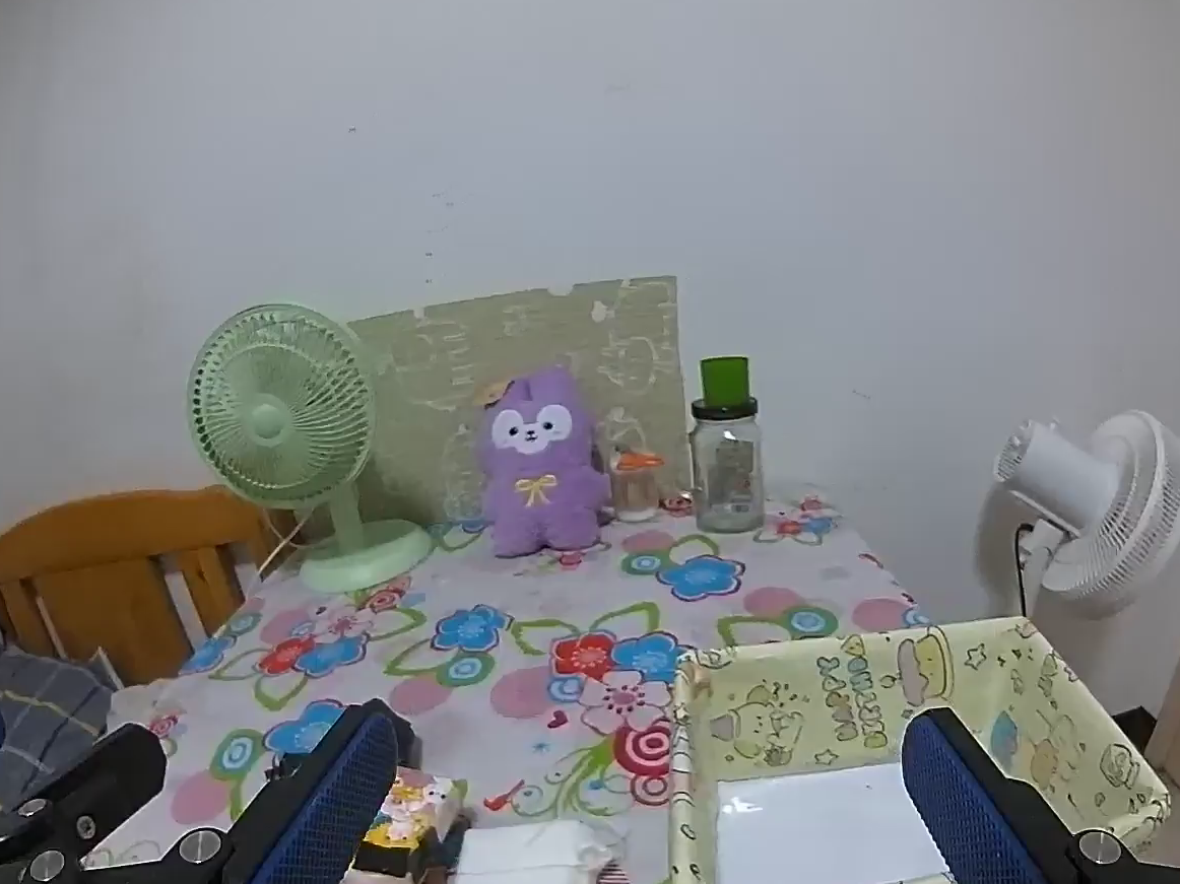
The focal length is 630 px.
Q: Tell me how wide the plush at pixel (x=542, y=484) is.
A: 12.7 cm.
Q: checking depth order, the plush at pixel (x=542, y=484) or the green fan at pixel (x=283, y=401) nearer the camera?
A: The green fan.
